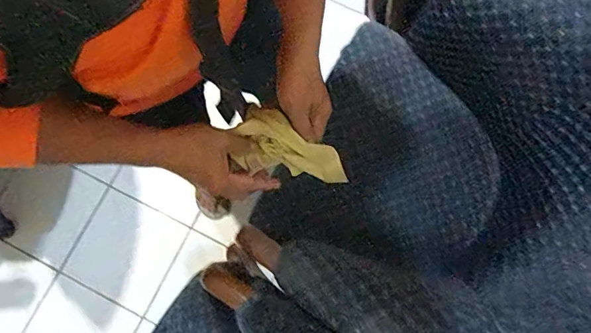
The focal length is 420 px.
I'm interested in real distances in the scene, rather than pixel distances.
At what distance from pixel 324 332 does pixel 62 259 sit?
1.050 meters

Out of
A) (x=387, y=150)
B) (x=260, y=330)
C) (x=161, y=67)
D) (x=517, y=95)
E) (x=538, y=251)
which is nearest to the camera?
(x=161, y=67)

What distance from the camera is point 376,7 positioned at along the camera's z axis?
41.33 inches

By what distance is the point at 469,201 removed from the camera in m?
0.899

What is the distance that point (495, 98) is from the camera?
83.2 centimetres

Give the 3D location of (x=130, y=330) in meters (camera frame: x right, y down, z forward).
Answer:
(-0.497, 0.493, 1.265)

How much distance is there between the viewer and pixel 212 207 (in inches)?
52.62

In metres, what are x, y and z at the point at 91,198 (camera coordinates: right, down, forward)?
(-0.659, 0.104, 1.352)

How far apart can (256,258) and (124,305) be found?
80.7 cm

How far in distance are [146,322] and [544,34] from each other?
4.091ft

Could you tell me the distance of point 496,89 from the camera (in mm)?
817

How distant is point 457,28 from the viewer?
79.7 centimetres

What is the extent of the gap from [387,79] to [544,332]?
609 millimetres

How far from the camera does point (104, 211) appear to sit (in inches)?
52.99

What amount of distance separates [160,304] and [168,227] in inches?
9.13

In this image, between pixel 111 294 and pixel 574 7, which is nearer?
pixel 574 7

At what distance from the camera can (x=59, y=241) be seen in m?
1.327

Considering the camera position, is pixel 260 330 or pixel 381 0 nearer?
pixel 260 330

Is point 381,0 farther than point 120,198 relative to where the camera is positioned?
No

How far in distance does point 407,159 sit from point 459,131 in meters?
0.144

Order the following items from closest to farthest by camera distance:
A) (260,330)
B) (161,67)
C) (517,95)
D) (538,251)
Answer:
1. (161,67)
2. (260,330)
3. (538,251)
4. (517,95)

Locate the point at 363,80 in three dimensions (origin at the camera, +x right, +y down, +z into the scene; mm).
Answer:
(158, -200, 978)

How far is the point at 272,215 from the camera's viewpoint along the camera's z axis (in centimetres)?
70.0
